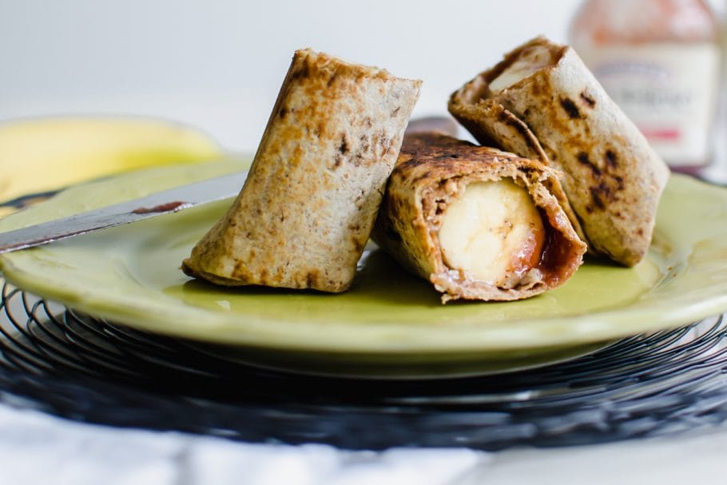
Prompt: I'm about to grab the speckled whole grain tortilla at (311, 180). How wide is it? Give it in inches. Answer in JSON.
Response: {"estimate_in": 1.8}

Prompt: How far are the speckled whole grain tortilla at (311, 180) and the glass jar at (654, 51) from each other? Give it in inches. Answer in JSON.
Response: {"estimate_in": 12.7}

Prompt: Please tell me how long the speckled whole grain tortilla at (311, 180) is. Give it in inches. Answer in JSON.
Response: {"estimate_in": 3.3}

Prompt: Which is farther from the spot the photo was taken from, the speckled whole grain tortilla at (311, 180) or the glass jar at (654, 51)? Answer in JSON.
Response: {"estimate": "glass jar"}

